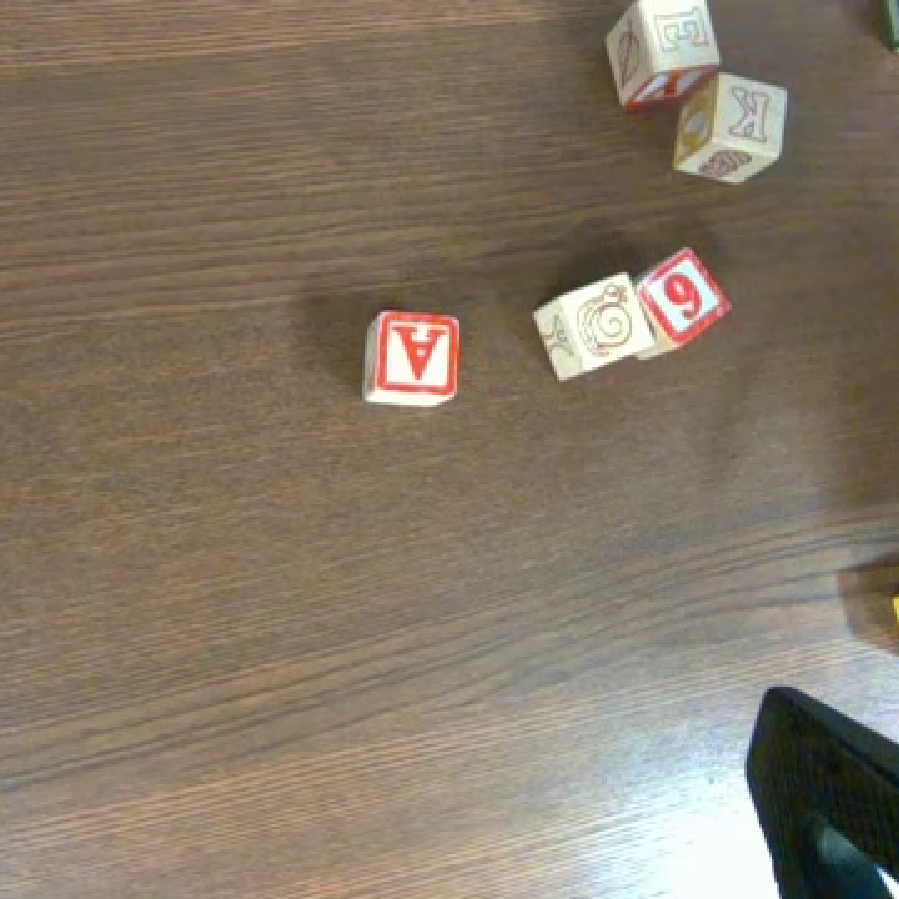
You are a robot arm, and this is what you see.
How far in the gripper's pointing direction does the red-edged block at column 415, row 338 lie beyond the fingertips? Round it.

Something like 21 cm.

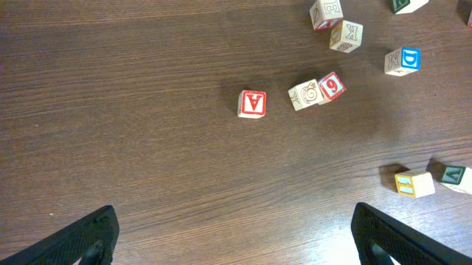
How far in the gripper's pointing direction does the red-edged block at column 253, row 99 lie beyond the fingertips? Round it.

Something like 21 cm.

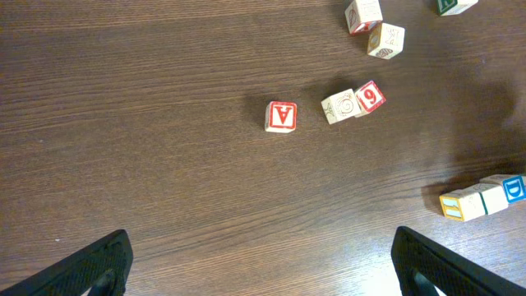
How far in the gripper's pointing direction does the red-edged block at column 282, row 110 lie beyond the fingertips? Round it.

Something like 21 cm.

